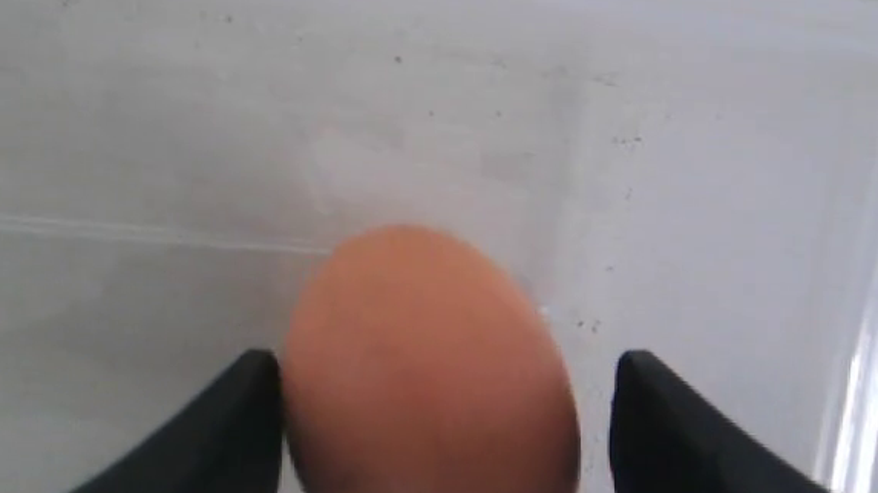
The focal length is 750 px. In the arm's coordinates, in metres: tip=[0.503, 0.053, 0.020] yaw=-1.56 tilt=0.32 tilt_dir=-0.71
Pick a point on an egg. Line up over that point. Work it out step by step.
Egg: pixel (432, 412)
Spot straight below the gripper: (455, 402)
Offset right in the picture ≈ -0.008 m
Offset up in the picture ≈ 0.008 m
Picture right, in the arm's axes = (cos(yaw), sin(yaw)) = (cos(-1.56), sin(-1.56)) = (0.011, -1.000)
Picture up, in the arm's axes = (-sin(yaw), cos(yaw)) = (1.000, 0.011)
Move = offset right · picture right + offset up · picture up = -0.008 · (0.011, -1.000) + 0.008 · (1.000, 0.011) = (0.008, 0.008) m
Target = tip + move = (0.503, 0.053) + (0.008, 0.008) = (0.511, 0.061) m
Length of the move = √(0.008² + 0.008²) = 0.011 m
Lined up before moving (within 0.02 m)? 0.011 < 0.02, so yes
